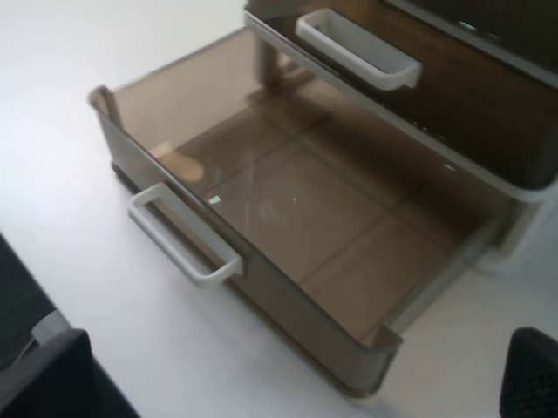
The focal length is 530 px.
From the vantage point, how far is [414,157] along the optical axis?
515mm

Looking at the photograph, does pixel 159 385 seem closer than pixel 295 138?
Yes

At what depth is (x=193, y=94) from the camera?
0.533 metres

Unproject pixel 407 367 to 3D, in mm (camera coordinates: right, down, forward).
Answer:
(92, 114, 387)

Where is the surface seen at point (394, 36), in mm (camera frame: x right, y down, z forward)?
(84, -129, 394)

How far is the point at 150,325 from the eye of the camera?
1.336 ft

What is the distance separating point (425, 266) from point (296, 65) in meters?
0.271

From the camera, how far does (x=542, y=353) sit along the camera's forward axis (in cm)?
10.0

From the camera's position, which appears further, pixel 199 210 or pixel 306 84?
pixel 306 84

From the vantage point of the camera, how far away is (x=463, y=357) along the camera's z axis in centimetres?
39.2

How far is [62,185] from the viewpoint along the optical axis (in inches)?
19.39

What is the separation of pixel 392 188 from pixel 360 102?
9.7cm

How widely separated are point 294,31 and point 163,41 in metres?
0.226

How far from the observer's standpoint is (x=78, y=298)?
0.421m

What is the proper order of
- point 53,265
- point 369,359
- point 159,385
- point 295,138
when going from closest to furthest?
point 369,359, point 159,385, point 53,265, point 295,138

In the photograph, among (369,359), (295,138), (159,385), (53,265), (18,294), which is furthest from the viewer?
(18,294)

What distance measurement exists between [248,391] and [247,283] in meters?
0.076

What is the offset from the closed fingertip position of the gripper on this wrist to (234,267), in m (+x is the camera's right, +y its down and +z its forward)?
(-0.035, 0.010, 0.250)

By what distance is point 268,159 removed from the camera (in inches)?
20.31

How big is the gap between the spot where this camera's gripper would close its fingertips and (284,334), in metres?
0.282

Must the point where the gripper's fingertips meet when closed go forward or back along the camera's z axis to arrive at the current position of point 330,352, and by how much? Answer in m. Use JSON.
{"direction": "forward", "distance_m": 0.229}

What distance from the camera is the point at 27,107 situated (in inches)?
21.91

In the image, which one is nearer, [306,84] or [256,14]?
[256,14]

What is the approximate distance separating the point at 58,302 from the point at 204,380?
0.134 metres

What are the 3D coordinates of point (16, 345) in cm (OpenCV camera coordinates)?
(-58.5, 29.9, 118.7)

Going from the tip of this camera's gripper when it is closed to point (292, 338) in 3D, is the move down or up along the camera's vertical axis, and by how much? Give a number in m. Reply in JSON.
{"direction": "down", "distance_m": 0.064}

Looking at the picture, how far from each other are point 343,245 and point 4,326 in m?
1.049
